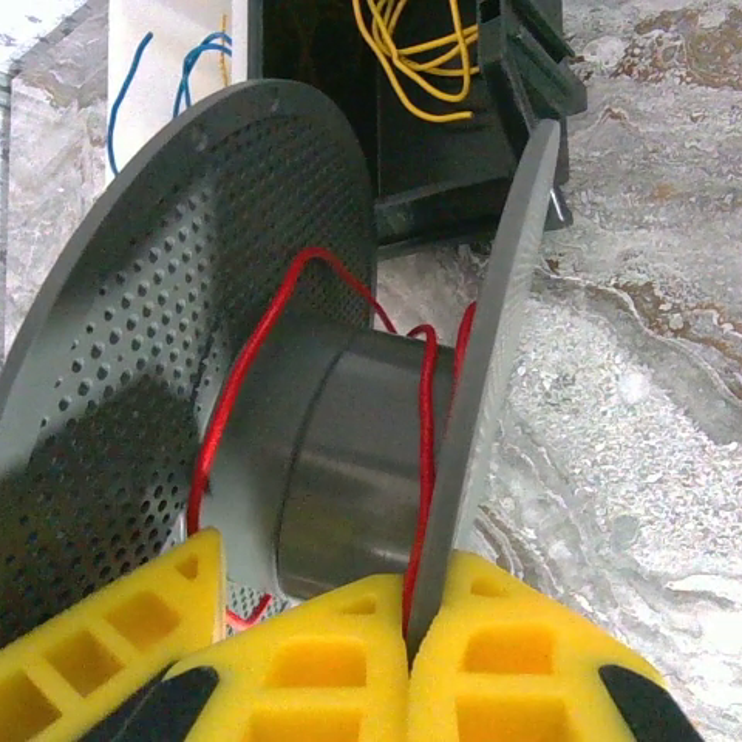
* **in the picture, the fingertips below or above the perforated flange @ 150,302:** below
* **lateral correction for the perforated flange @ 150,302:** left
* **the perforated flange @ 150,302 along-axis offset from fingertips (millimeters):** 33
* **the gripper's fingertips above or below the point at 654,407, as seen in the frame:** below
